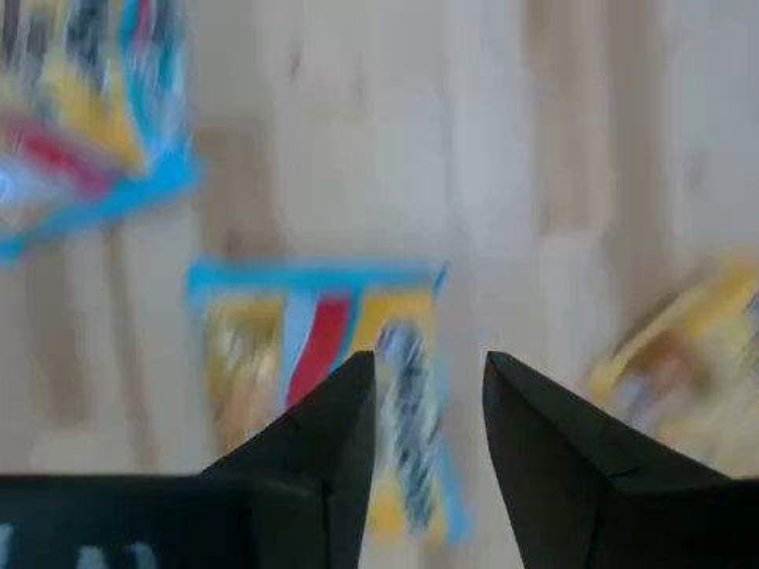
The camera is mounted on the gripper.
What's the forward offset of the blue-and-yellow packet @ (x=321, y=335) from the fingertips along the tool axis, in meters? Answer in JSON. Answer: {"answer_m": 0.134}
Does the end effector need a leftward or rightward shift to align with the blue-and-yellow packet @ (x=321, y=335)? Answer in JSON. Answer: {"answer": "left"}
